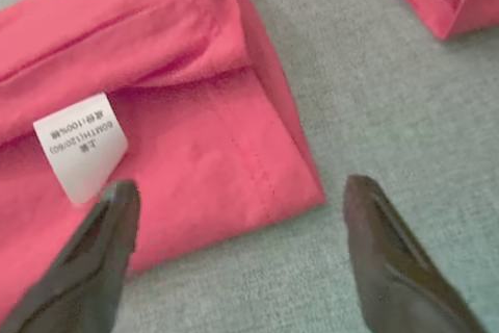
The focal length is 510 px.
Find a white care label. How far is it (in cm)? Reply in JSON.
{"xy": [80, 144], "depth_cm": 16.6}
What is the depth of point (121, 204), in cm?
9.7
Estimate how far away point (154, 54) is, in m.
0.168
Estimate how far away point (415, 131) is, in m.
0.154
